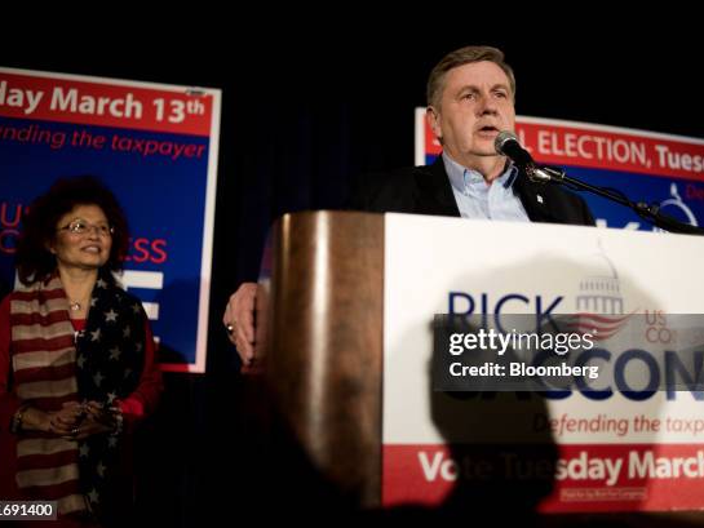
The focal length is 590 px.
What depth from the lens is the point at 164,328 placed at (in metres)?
2.31

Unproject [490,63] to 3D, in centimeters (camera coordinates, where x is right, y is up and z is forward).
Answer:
(40, 58, 170)

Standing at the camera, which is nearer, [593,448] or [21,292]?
[593,448]

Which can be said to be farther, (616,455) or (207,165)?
(207,165)

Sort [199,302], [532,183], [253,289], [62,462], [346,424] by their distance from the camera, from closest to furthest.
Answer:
[346,424] < [253,289] < [532,183] < [62,462] < [199,302]

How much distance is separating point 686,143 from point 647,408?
2.70 meters

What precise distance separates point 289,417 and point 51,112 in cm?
224

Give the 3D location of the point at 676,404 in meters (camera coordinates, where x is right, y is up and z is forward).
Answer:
(0.42, -0.18, 0.76)

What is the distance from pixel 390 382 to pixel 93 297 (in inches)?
72.3

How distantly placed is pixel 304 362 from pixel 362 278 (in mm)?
123

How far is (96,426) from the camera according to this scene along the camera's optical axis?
200 cm

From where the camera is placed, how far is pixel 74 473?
6.42 feet

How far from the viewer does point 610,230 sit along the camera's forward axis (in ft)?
2.53

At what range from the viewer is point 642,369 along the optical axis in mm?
758

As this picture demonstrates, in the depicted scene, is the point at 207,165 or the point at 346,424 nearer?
the point at 346,424

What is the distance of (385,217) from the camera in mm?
736

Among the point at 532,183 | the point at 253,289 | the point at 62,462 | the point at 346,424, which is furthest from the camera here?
the point at 62,462

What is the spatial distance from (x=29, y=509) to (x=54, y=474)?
122 mm

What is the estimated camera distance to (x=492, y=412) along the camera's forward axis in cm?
72

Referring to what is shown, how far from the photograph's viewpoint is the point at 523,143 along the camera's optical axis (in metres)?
2.79

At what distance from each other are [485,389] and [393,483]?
0.52ft

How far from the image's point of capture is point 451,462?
699 mm

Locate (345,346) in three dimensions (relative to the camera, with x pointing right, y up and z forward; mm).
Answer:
(-8, -99, 703)
